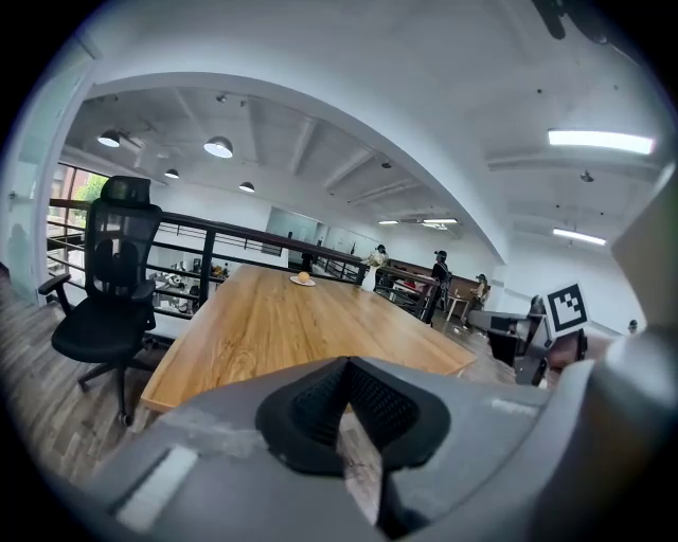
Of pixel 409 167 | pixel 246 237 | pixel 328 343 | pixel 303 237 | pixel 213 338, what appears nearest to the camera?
pixel 213 338

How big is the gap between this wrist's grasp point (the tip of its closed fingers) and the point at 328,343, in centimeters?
35.5

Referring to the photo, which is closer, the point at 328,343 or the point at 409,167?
the point at 328,343

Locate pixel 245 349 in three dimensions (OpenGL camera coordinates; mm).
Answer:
(-209, -169, -300)

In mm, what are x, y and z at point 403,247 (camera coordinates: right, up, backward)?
(2420, 1001, -5933)

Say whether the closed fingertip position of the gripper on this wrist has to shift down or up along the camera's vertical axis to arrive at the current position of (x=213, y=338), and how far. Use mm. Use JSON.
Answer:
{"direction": "down", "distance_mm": 94}

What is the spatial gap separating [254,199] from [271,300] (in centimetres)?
613.7

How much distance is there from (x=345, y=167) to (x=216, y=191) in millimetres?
4629

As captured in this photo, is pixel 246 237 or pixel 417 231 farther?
pixel 417 231

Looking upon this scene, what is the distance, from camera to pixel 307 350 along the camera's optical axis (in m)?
0.371

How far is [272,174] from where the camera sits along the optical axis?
5.176 metres

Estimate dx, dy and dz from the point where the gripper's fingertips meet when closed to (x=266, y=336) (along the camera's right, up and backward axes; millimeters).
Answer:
(-200, -110, -264)

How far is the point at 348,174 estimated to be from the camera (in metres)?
4.524

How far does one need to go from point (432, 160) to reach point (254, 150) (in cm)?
525.6

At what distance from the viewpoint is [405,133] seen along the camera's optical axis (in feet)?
4.193

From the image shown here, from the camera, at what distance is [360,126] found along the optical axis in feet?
3.695

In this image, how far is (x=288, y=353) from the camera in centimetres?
34.1

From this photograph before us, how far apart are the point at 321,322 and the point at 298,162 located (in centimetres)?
572.6

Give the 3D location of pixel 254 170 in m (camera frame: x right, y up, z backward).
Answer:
(-3.169, 3.764, -4.875)

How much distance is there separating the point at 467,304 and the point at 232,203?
8686mm

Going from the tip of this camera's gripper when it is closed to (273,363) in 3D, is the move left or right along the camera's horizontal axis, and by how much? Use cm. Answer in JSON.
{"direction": "left", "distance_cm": 14.8}

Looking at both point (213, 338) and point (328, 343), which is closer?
point (213, 338)

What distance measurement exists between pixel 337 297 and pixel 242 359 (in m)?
0.627

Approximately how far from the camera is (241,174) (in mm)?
4700

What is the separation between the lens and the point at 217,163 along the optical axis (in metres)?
4.216

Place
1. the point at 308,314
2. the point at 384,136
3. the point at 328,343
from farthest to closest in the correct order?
the point at 384,136 → the point at 308,314 → the point at 328,343

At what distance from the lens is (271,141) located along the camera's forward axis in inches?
143.76
